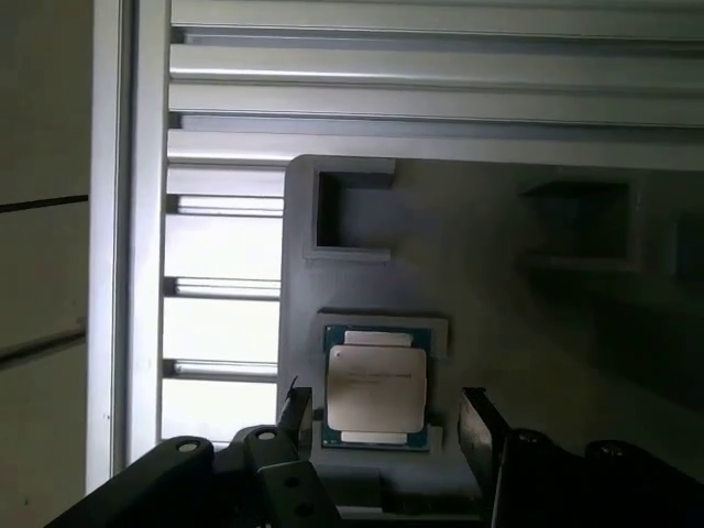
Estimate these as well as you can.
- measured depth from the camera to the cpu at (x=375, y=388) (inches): 7
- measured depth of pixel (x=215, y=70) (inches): 8
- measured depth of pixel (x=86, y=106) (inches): 40
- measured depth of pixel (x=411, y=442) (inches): 8
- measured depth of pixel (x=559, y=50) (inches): 8
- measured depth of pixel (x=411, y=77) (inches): 8
